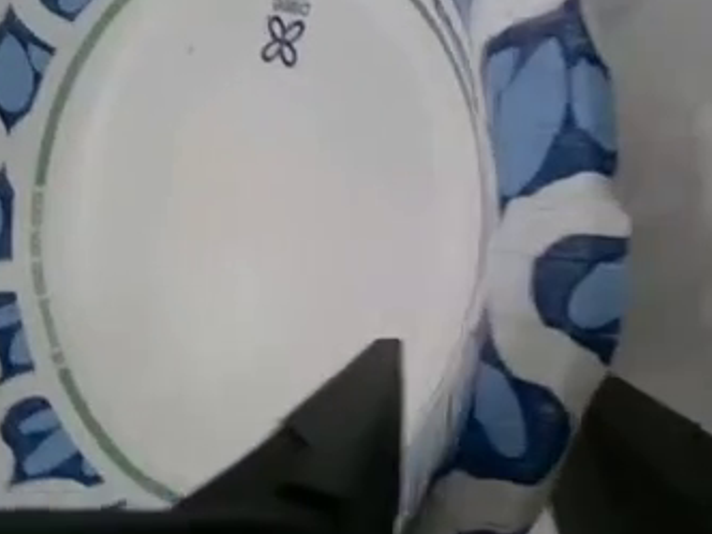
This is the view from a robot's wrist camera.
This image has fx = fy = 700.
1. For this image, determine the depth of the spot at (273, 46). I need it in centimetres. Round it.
16 cm
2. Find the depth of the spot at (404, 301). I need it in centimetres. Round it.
14 cm
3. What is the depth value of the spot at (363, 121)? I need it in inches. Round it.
6 in
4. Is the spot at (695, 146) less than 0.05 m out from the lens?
no
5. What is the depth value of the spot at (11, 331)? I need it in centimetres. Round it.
19 cm
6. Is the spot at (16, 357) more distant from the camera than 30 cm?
no
